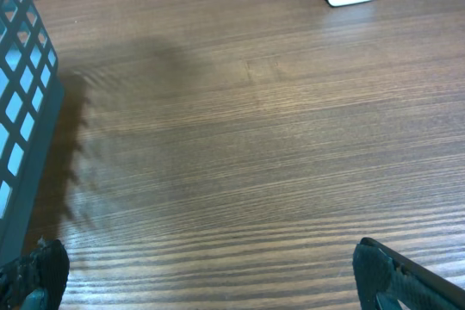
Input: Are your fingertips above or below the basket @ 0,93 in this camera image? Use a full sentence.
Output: The fingertips appear below the basket @ 0,93 in the camera image.
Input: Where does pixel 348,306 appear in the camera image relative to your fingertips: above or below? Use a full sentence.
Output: In the camera image, pixel 348,306 is below the fingertips.
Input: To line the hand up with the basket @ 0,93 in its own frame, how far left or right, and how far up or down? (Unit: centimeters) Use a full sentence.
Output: To line the gripper up with the basket @ 0,93 in its own frame, it should move 16.4 cm left and 2.1 cm up.
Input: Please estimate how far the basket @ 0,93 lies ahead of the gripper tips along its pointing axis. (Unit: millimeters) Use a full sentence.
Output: Projected onto the approach axis, the distance from the fingertips to the basket @ 0,93 comes to 142 mm.
